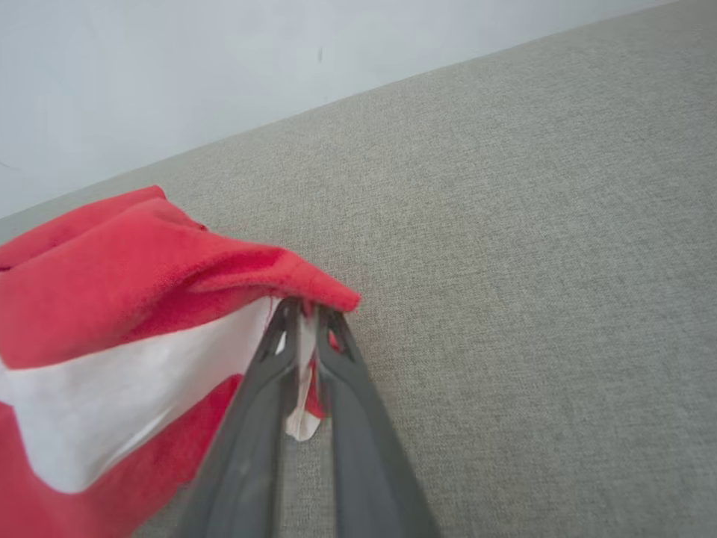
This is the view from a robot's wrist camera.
1. What depth would a depth sensor at the camera report for point (452, 441) (cm)? Answer in JSON.
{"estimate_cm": 13.4}
2. What depth would a depth sensor at the camera report for point (378, 300) (cm)? Answer in JSON.
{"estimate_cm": 17.2}
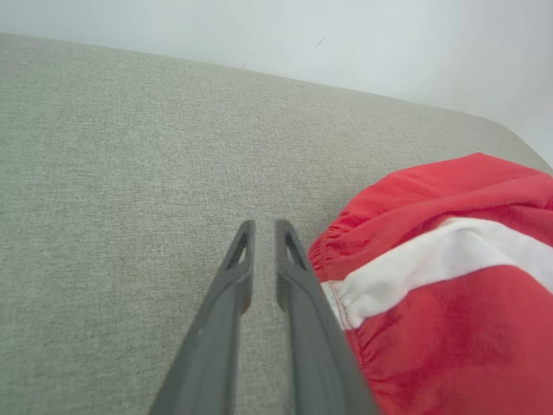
3. What depth would a depth sensor at the camera report for point (260, 217) (cm)? Answer in JSON.
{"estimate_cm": 17.6}
4. What depth would a depth sensor at the camera report for point (265, 332) (cm)? Answer in JSON.
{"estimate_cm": 13.9}
